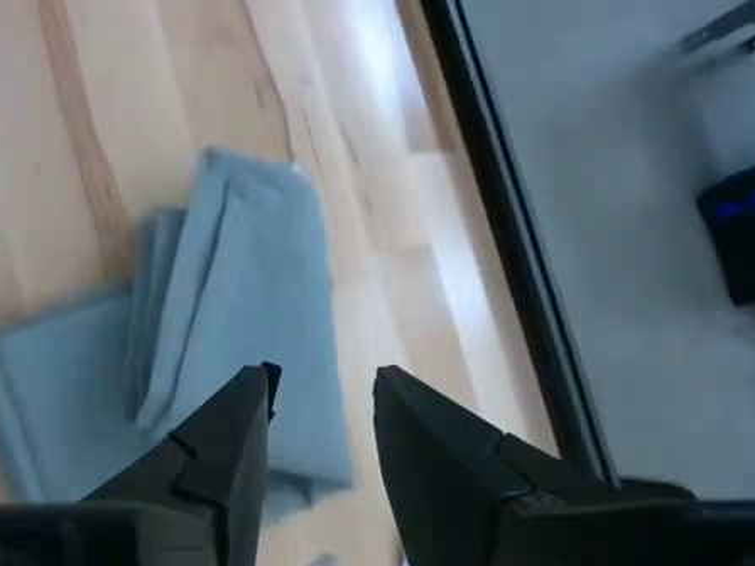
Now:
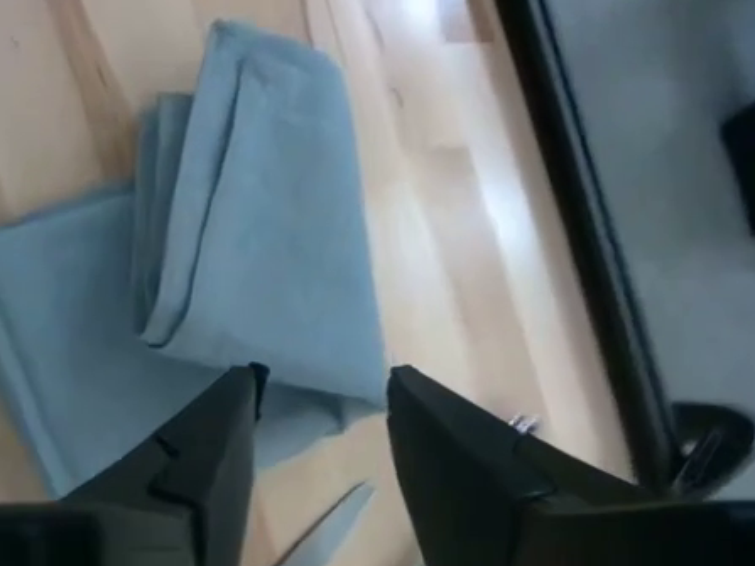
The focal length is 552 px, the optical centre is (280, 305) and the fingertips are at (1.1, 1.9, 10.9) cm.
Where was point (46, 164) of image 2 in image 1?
[58, 267]
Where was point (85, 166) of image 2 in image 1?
[90, 269]
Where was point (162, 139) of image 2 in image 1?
[158, 245]
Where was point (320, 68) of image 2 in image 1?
[294, 188]
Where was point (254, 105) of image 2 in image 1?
[237, 219]
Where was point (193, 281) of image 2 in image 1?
[179, 373]
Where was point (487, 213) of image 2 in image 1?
[448, 305]
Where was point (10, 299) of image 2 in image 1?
[21, 388]
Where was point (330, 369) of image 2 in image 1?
[299, 452]
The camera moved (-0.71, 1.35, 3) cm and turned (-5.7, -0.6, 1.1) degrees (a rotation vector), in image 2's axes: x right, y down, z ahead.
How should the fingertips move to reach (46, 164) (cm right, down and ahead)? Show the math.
In image 1: (58, 267)
Lens distortion: small
Without the rotation = (58, 267) rotated by (5.7, 0.6, -1.1) degrees = (61, 216)
Shift in y = 216 − 164 = 52 px
Pixels from centre = 216 − 305 = -89 px
Depth = (focal length × move down − pixels from centre × move ahead) / shift = (552 × 1.35 − (-89) × 3) / 52 = (745.2 − (-267)) / 52 = 1012.2 / 52 = 19.5 cm
Right of the camera = (x − centre x) × depth / focal length = (46 − 280) × 19.5 / 552 = -8.3 cm
Down from the camera = (y − centre y) × depth / focal length = (164 − 305) × 19.5 / 552 = -5.0 cm
Offset = (right, down, depth) − fingertips = (-8.3, -5.0, 19.5) − (1.1, 1.9, 10.9) = (-9.4, -6.9, 8.6) cm
Would closing now pinch that exact spot? no
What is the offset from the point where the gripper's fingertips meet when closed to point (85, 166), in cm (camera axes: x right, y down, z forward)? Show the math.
In image 1: (90, 269)
Lens distortion: small
Without the rotation = (90, 269) rotated by (5.7, 0.6, -1.1) degrees = (93, 217)
Shift in y = 217 − 166 = 51 px
Pixels from centre = 217 − 305 = -88 px
Depth = (focal length × move down − pixels from centre × move ahead) / shift = (552 × 1.35 − (-88) × 3) / 51 = (745.2 − (-264)) / 51 = 1009.2 / 51 = 19.8 cm
Right of the camera = (x − centre x) × depth / focal length = (85 − 280) × 19.8 / 552 = -7.0 cm
Down from the camera = (y − centre y) × depth / focal length = (166 − 305) × 19.8 / 552 = -5.0 cm
Offset = (right, down, depth) − fingertips = (-7.0, -5.0, 19.8) − (1.1, 1.9, 10.9) = (-8.1, -6.9, 8.9) cm
Would closing now pinch that exact spot? no
